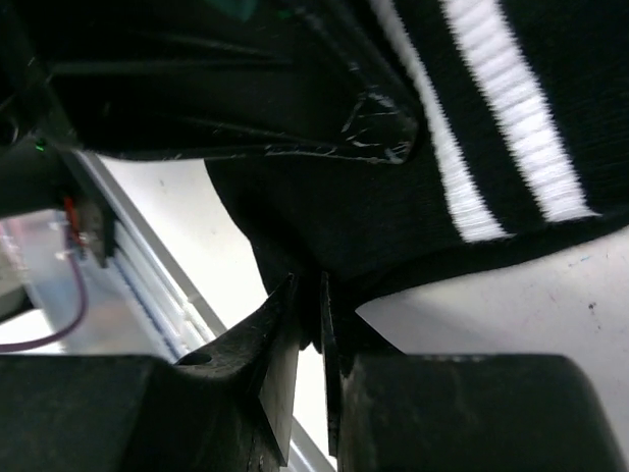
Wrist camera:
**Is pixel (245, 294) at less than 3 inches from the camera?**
no

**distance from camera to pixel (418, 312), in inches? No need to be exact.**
5 inches

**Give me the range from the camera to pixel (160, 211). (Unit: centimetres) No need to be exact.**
25 centimetres

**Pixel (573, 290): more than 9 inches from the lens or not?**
no

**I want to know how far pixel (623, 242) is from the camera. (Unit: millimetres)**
84 millimetres

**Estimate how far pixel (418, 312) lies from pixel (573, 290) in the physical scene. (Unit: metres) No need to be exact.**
0.05 metres

